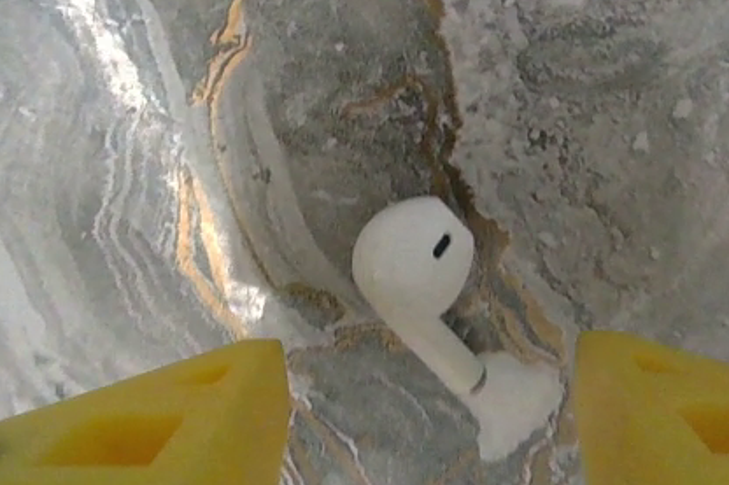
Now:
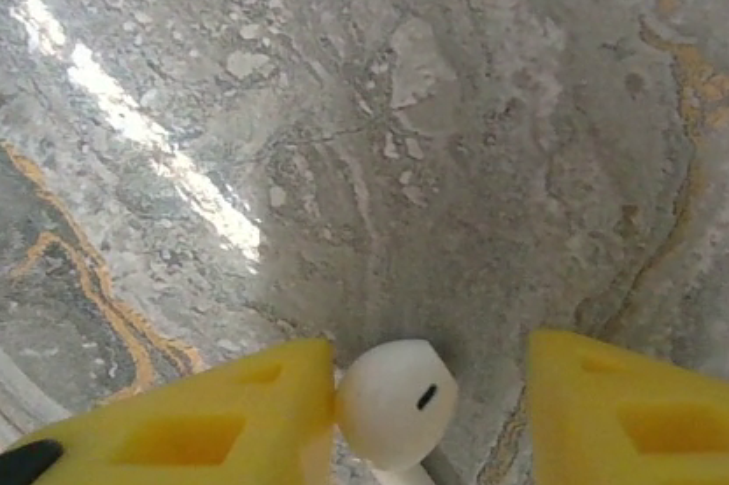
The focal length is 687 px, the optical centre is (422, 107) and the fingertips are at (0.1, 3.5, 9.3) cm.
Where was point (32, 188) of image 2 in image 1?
[425, 25]
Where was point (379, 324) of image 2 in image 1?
[709, 254]
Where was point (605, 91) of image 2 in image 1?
out of view
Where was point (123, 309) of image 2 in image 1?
[455, 176]
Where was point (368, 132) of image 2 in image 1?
out of view
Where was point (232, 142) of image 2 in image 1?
[668, 42]
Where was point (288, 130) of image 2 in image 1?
out of view
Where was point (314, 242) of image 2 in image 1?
[693, 162]
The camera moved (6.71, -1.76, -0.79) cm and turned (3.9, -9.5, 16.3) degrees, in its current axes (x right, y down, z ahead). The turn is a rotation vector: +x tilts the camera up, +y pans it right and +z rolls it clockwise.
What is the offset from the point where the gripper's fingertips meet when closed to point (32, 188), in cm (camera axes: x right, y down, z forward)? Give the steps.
In image 1: (425, 25)
Lens distortion: small
Corrected for the turn = (425, 25) rotated by (-3.9, 9.5, -16.3) degrees = (521, 57)
Disparity in x = 521 − 32 = 489 px
Pixels from centre = 521 − 422 = 99 px
Depth = (focal length × move right − pixels from centre × move ahead) / disparity = (687 × 6.71 − 99 × (-0.79)) / 489 = (4609.77 − (-78.21)) / 489 = 4687.98 / 489 = 9.6 cm
Right of the camera = (x − centre x) × depth / focal length = (32 − 422) × 9.6 / 687 = -5.4 cm
Down from the camera = (y − centre y) × depth / focal length = (188 − 107) × 9.6 / 687 = 1.1 cm
From the fingertips = (right, down, depth) − fingertips = (-5.4, 1.1, 9.6) − (0.1, 3.5, 9.3) = (-5.5, -2.4, 0.3) cm
If I closed now, would that point be between the fingertips? no
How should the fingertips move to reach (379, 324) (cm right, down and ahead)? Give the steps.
In image 1: (709, 254)
Lens distortion: small
Corrected for the turn = (709, 254) rotated by (-3.9, 9.5, -16.3) degrees = (900, 206)
Disparity in x = 900 − 379 = 521 px
Pixels from centre = 900 − 422 = 478 px
Depth = (focal length × move right − pixels from centre × move ahead) / disparity = (687 × 6.71 − 478 × (-0.79)) / 521 = (4609.77 − (-377.62)) / 521 = 4987.39 / 521 = 9.6 cm
Right of the camera = (x − centre x) × depth / focal length = (379 − 422) × 9.6 / 687 = -0.6 cm
Down from the camera = (y − centre y) × depth / focal length = (324 − 107) × 9.6 / 687 = 3.0 cm
From the fingertips = (right, down, depth) − fingertips = (-0.6, 3.0, 9.6) − (0.1, 3.5, 9.3) = (-0.7, -0.5, 0.3) cm
If I closed now, would that point be between the fingertips? yes
